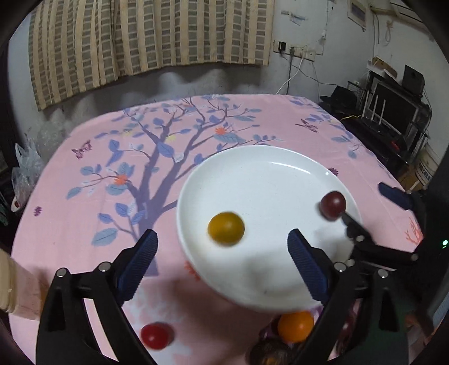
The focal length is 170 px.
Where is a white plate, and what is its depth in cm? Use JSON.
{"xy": [269, 174], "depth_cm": 27.3}
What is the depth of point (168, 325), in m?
0.129
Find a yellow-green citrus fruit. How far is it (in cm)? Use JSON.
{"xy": [226, 229], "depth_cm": 17.5}
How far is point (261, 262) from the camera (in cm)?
17.9
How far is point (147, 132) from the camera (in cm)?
36.4
